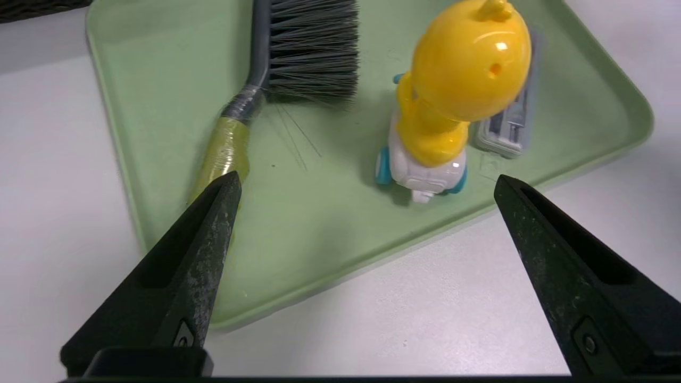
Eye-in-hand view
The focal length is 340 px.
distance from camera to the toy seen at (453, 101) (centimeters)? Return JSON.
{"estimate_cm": 15.4}
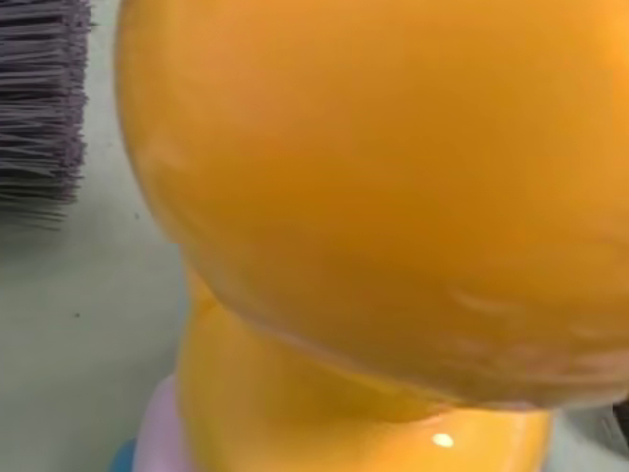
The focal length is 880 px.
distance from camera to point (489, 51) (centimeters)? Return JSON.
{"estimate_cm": 4.2}
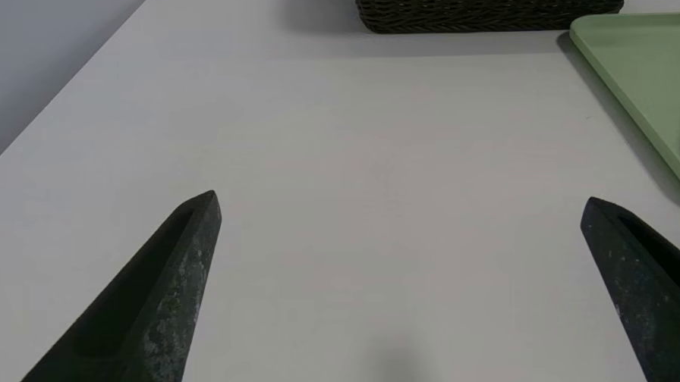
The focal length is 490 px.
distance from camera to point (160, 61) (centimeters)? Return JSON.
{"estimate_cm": 44.9}
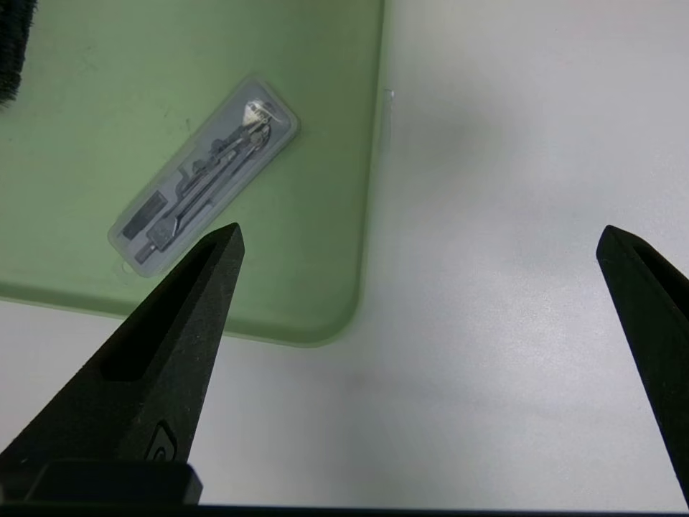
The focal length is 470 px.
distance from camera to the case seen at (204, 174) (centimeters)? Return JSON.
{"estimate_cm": 25.2}
